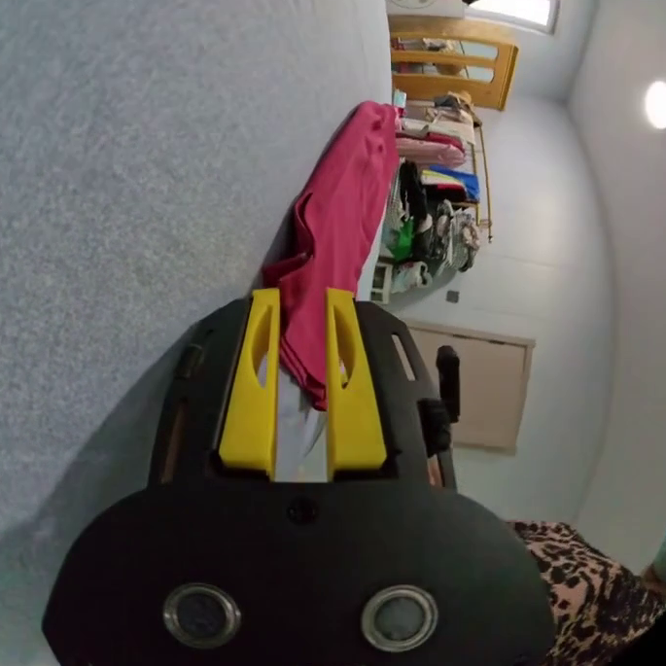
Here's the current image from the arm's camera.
The distance from the camera to point (129,306) is 8.1 centimeters.
The camera's distance to point (150,109) comes out to 6.0 centimeters.
In camera coordinates, point (522,449) has a depth of 197.7 centimeters.
When point (466,79) and point (177,316) are compared by camera distance, the farther is point (466,79).
distance from point (293,54) to point (466,79) is roughly 350.7 centimeters
Point (293,54) sits 13.0 centimeters from the camera.
From the lens, point (73,210) is about 4.9 centimeters away.
